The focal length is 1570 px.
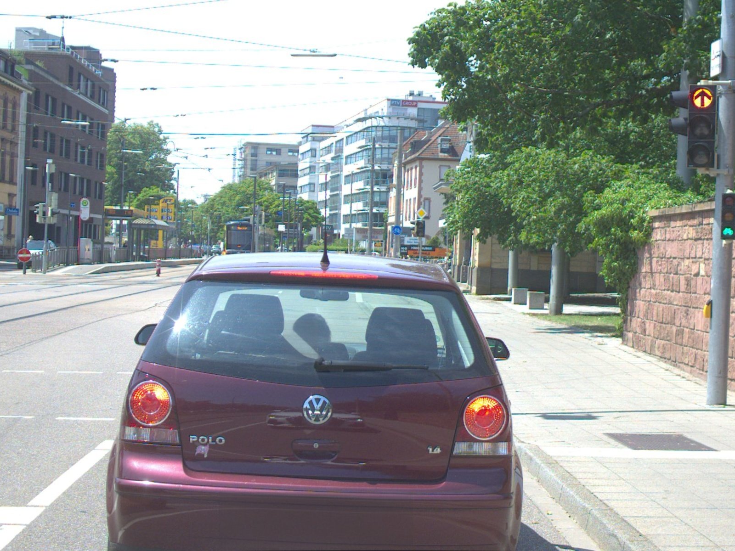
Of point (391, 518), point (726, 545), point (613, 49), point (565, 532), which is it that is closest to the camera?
point (391, 518)

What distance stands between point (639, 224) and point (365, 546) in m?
17.8

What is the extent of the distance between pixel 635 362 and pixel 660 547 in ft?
44.3

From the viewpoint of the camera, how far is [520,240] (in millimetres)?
51886

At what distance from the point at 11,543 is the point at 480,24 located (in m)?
20.4

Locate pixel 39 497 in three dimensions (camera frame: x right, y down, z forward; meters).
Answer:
(-1.87, 1.26, 9.00)

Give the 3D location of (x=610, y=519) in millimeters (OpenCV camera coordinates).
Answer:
(1320, 1319, 8565)

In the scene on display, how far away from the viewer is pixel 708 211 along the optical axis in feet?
63.6

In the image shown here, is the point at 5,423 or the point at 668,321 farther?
the point at 668,321

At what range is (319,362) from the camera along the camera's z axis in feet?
24.9

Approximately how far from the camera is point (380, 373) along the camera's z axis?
677cm

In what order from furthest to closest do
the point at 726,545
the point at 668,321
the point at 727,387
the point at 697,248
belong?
the point at 668,321 > the point at 697,248 > the point at 727,387 > the point at 726,545

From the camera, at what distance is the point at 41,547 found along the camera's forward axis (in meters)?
7.68

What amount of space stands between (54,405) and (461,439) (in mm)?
8897

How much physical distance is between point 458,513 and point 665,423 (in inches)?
345

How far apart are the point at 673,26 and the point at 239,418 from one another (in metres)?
22.4

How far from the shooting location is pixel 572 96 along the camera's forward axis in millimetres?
30001

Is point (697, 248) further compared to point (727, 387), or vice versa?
point (697, 248)

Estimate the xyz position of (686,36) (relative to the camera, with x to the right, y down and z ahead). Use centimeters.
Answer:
(552, -410, 2720)

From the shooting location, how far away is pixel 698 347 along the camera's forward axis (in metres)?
19.8

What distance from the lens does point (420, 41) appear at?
28821 millimetres

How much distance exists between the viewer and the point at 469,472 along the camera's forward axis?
579 centimetres

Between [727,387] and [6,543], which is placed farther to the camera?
[727,387]
